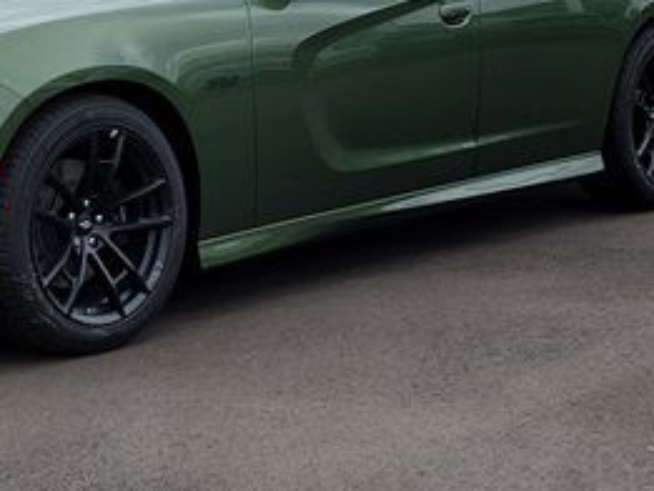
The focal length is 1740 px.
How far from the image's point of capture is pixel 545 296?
578 cm

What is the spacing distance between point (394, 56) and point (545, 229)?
4.45 feet

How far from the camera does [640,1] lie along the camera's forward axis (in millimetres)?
6992

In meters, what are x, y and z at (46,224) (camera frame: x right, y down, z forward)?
(-0.80, -0.06, 4.92)

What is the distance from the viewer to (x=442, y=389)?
4700 mm

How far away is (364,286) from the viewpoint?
5.94 metres

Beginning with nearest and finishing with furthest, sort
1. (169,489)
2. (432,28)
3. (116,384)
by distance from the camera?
(169,489) → (116,384) → (432,28)

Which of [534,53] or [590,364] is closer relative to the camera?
[590,364]

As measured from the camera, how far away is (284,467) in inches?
160

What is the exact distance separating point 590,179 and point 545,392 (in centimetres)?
253

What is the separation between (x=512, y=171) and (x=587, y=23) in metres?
0.69

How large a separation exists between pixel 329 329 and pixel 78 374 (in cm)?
87

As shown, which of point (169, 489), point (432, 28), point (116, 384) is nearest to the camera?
point (169, 489)

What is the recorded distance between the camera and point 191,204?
211 inches

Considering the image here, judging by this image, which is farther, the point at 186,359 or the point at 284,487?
the point at 186,359

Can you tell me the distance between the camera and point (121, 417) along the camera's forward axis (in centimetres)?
444

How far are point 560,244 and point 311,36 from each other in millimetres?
1549

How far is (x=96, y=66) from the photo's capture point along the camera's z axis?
4.93m

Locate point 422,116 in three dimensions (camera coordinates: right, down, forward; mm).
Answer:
(329, -448, 6048)

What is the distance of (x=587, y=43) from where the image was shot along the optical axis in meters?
6.76

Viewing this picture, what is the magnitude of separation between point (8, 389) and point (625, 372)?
5.51 feet

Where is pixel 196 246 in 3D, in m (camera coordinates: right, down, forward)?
(-0.40, 0.00, 5.36)

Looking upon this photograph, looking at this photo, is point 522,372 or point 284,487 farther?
point 522,372
